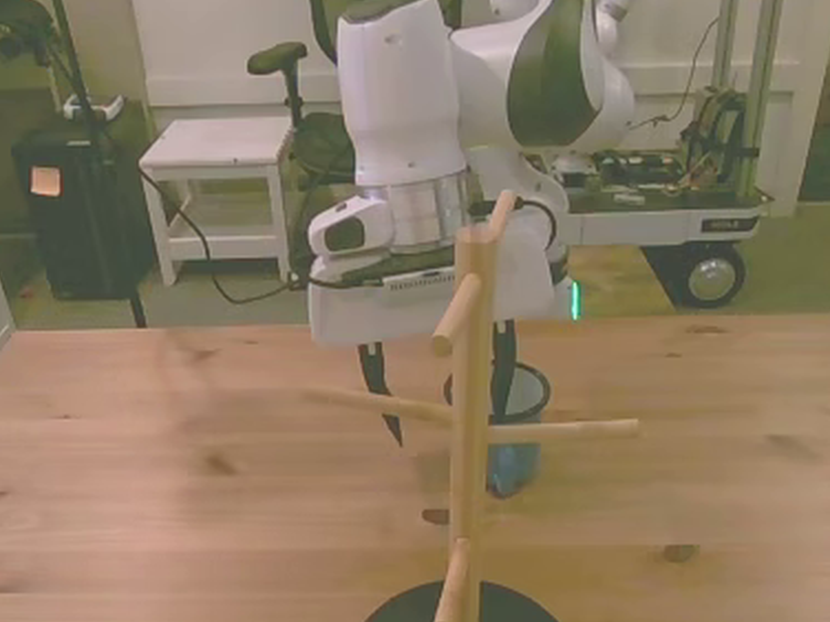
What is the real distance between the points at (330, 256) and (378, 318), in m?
0.065
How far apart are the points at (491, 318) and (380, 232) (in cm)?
12.3
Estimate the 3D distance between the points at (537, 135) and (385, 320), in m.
0.187
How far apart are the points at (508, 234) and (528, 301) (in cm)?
5.7
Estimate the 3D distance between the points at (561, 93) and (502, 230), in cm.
10.9
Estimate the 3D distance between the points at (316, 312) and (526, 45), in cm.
25.6
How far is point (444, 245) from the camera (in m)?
0.679
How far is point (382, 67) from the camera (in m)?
0.613
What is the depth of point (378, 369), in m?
0.726
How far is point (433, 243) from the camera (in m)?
0.672
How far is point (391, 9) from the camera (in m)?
0.606
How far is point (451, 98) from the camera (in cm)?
63.9
